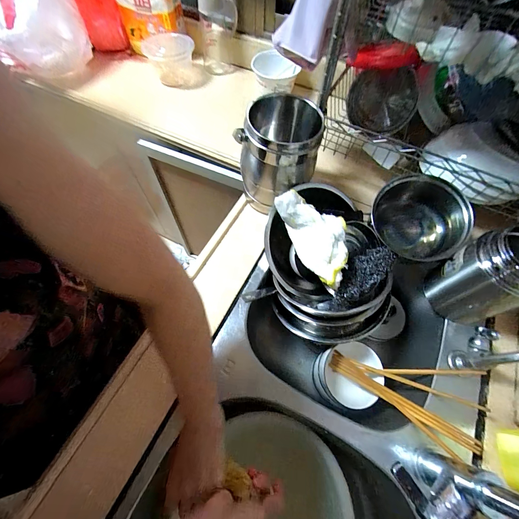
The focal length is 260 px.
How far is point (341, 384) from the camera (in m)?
0.466
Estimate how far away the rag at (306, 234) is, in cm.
42.7
